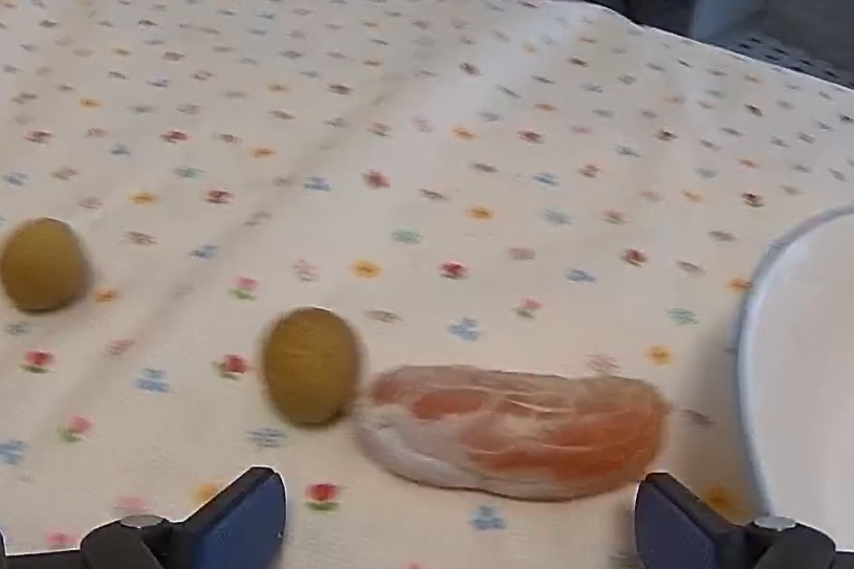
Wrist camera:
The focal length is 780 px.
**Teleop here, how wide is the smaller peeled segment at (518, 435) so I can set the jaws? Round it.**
0.03 metres

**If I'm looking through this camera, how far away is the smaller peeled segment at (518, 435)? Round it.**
0.17 metres

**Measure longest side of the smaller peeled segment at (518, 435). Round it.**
0.07 metres

